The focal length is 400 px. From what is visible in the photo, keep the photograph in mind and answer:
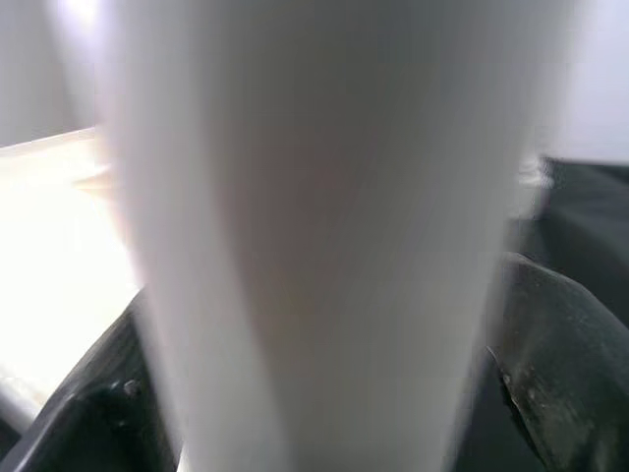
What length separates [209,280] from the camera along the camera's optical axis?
0.205 feet

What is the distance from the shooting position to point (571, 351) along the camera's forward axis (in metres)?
0.06

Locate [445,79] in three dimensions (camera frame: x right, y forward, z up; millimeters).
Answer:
(19, 58, 22)

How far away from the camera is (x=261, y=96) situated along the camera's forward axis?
1.93 inches

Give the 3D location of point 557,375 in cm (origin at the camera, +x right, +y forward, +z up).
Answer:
(3.9, 6.3, -2.3)

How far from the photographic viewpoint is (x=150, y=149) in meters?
0.09

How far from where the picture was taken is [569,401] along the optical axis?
61mm

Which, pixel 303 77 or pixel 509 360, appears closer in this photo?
pixel 303 77

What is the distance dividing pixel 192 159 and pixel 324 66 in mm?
26

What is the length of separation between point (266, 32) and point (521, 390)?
0.229 ft

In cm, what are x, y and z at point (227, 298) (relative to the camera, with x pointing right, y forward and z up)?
(-1.4, 6.2, -1.0)

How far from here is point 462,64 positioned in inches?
2.50

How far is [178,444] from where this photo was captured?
0.07m

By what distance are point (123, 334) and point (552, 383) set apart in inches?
2.83

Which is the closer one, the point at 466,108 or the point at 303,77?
the point at 303,77

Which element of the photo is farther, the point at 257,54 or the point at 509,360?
the point at 509,360

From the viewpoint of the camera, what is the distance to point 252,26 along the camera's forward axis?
4.5cm

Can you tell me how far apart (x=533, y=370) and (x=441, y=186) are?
0.04 meters

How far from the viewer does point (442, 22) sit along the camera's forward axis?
0.06 meters

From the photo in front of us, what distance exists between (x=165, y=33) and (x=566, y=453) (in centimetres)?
10.0

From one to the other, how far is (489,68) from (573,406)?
0.209 ft
